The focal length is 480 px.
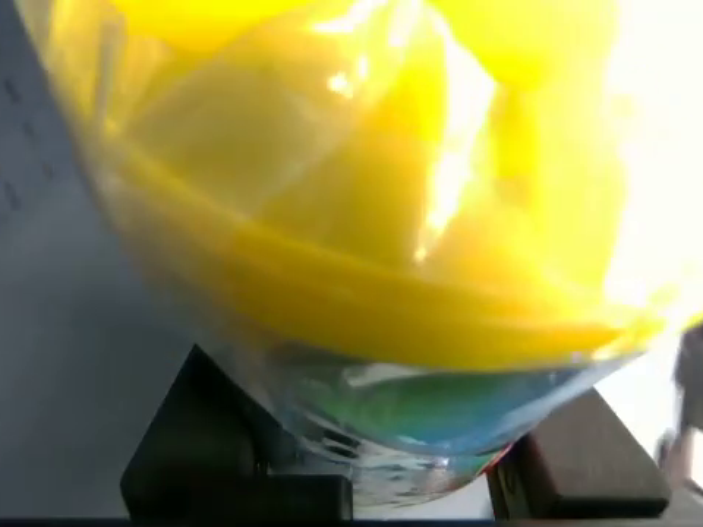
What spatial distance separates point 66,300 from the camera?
0.794 ft

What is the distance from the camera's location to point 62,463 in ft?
0.671

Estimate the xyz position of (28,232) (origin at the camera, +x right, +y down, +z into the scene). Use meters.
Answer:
(-0.176, -0.017, 0.254)

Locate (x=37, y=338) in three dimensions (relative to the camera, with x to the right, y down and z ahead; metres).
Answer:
(-0.156, 0.037, 0.230)

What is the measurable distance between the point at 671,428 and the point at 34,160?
54.8 cm

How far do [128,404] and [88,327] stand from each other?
47 millimetres

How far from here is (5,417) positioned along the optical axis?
0.210 meters

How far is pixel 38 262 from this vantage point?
0.247 m

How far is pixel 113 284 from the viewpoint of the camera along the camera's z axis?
0.252m

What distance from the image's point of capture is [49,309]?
23.7 centimetres

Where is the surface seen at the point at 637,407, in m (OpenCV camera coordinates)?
(0.266, 0.135, 0.458)

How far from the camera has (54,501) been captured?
0.197m

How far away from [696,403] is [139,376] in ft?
1.652

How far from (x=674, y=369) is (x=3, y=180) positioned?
58.0 centimetres

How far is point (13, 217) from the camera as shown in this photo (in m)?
0.250

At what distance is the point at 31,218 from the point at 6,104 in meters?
0.062

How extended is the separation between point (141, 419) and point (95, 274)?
0.276 ft

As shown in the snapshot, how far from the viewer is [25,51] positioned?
0.222m
